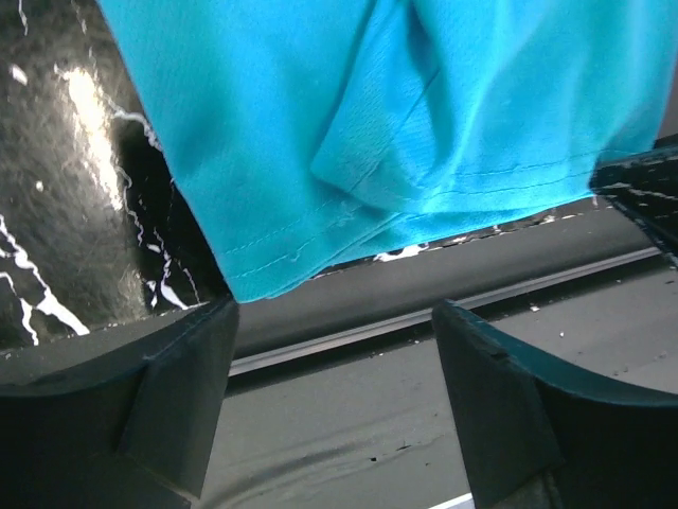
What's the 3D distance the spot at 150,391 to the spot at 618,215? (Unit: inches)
About 8.2 inches.
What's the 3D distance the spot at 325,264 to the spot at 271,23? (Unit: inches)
About 2.9 inches.
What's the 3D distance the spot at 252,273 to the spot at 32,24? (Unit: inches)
About 3.5 inches.
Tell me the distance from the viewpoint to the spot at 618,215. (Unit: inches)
About 7.6 inches.
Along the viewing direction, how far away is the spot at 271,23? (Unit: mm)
About 115 millimetres.
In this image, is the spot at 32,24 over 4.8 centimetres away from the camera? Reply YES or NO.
YES.
